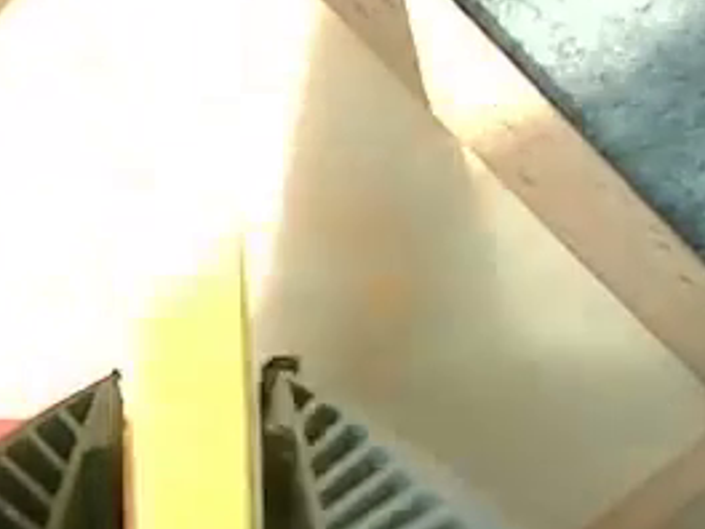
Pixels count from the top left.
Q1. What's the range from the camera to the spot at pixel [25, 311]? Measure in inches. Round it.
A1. Roughly 6 in from the viewpoint.

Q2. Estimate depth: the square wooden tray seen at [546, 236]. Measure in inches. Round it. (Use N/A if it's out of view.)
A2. Looks like 6 in.

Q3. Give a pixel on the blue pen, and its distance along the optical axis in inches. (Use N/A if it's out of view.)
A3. N/A

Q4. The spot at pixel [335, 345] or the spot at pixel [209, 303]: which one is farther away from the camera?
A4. The spot at pixel [335, 345] lies farther out.

